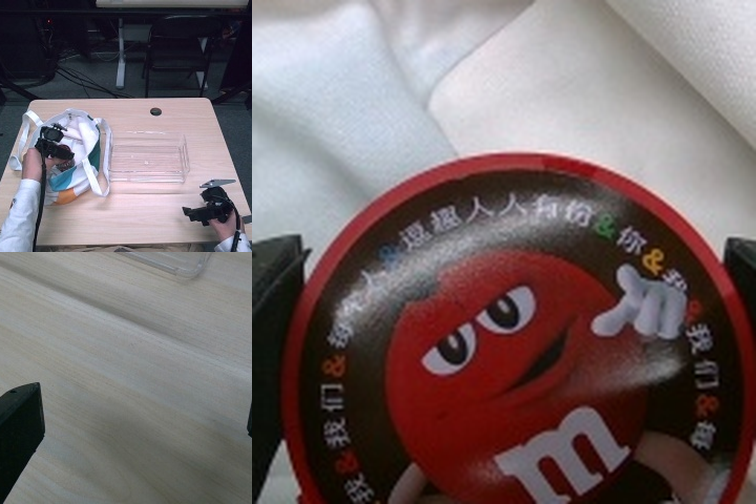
Query: How far away from the viewer does the round red candy tin located at 522,392 sit, in centimeters?
Result: 7.0 cm
Query: Which has the larger depth value, pixel 467,210 or pixel 667,94?
Result: Pixel 667,94
Query: camera to pixel 291,210 distance pls
I need it in centimeters.
Result: 17.2 cm
Query: Where along the depth axis is pixel 644,65, counting from the camera, in centimeters?
Result: 16.7 cm
Query: Tell me how far into the scene pixel 313,198 sits, measured from the camera. I need it in centimeters.
Result: 17.1 cm
Query: How far is pixel 586,331 from where the picture was taken, in centimeters?
Result: 7.2 cm
Query: How far away from the viewer does pixel 658,212 sit, in centimeters?
Result: 7.5 cm
Query: The round red candy tin located at 522,392 from pixel 667,94, distance, in centimeters?
Result: 11.9 cm
